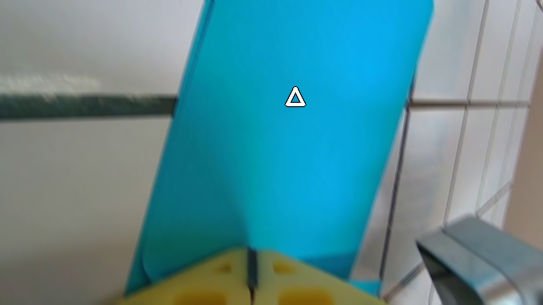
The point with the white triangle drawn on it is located 1.8 in from the end effector's fingertips.
